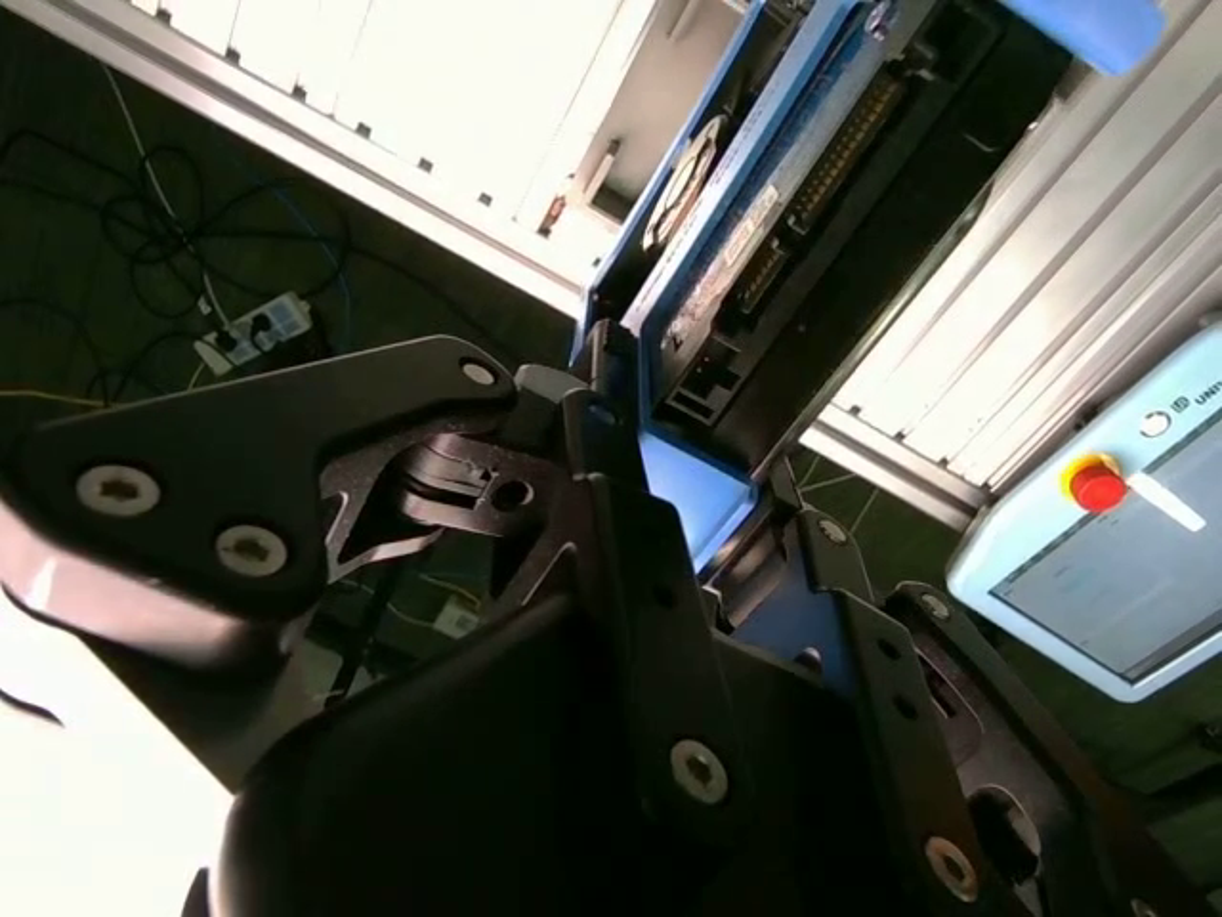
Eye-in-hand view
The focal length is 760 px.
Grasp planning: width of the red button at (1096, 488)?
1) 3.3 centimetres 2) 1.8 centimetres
1
